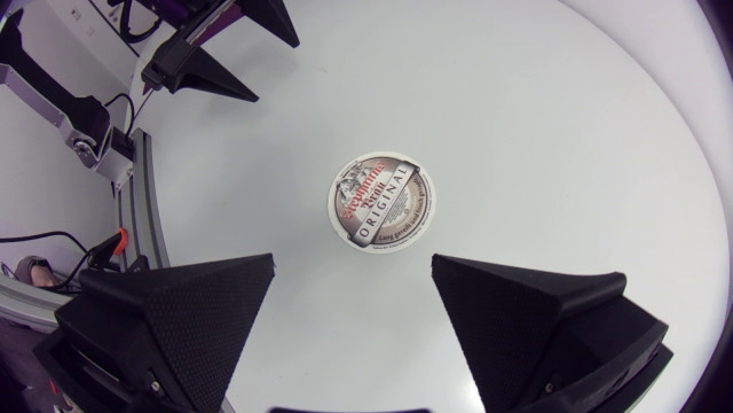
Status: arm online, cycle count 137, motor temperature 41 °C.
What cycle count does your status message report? The reported cycle count is 137.
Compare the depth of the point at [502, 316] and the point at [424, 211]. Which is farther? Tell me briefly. The point at [424, 211] is the more distant one.
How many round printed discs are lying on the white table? Just one
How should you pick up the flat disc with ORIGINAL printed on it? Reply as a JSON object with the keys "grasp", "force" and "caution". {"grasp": "pinch it by opposite edges, or slide it to the table edge and grip it there", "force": "gentle", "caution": "it is thin and lies flat, so avoid bending it or pressing the fingertips hard into the table"}
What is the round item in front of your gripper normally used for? Resting a drink on
